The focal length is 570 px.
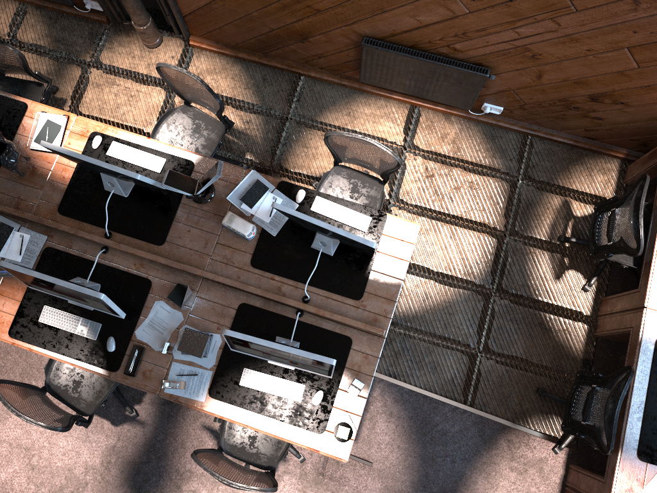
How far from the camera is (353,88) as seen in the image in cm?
517

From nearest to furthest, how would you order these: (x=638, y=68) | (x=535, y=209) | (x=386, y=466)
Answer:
(x=638, y=68) → (x=386, y=466) → (x=535, y=209)

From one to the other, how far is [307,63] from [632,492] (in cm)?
416

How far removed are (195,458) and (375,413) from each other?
159cm

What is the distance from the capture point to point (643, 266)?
419cm

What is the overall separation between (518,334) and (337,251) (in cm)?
176

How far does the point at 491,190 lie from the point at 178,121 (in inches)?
107

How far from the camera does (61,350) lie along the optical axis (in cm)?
398

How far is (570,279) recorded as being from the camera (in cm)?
480

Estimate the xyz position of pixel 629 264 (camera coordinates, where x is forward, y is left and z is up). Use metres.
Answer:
(4.32, -2.29, -0.13)

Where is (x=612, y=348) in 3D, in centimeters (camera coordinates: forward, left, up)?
(467, -233, -84)

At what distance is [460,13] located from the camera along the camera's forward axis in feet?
12.6

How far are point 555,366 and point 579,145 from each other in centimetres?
193

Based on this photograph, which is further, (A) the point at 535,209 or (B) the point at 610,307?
(A) the point at 535,209

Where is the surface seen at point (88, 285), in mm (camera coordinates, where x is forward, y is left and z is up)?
(3924, 1652, -272)

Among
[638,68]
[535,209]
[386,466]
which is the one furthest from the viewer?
[535,209]

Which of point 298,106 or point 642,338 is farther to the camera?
point 298,106

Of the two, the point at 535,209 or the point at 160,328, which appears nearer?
the point at 160,328

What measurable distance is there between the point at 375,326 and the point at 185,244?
1.50m

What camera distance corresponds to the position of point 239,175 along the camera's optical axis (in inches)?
167

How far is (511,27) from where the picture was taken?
3838 mm

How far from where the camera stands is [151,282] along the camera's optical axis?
13.4 ft

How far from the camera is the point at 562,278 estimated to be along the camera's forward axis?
4799mm
